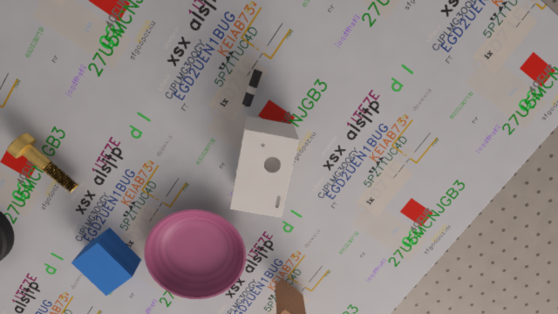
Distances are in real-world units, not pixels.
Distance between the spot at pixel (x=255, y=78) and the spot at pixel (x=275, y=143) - 9.1 centimetres
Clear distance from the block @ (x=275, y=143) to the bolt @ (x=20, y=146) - 18.8 centimetres
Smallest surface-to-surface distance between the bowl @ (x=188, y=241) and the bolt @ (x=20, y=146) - 10.3 centimetres
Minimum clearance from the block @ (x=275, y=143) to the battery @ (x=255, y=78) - 1.2 centimetres
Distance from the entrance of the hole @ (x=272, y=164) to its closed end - 1.0 centimetres
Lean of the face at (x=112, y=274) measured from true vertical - 90 deg
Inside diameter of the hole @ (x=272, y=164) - 1.8 centimetres
